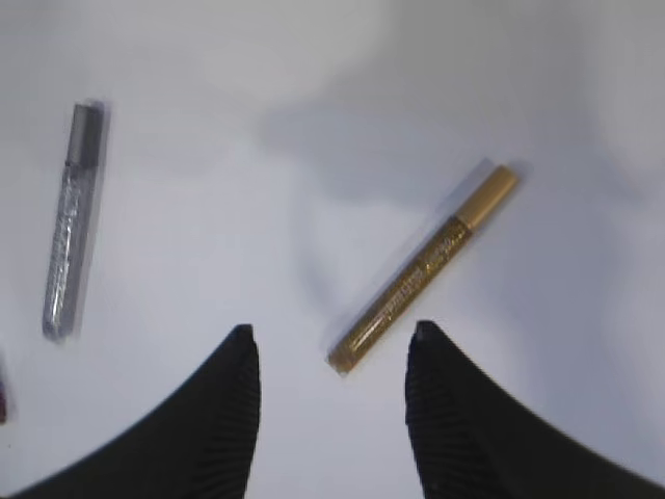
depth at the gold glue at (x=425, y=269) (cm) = 24.8
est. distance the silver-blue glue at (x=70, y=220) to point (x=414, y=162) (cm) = 18.7
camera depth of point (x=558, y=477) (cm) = 6.3
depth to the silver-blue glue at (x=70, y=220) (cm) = 27.9
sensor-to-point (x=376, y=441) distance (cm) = 26.9
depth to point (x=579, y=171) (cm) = 24.3
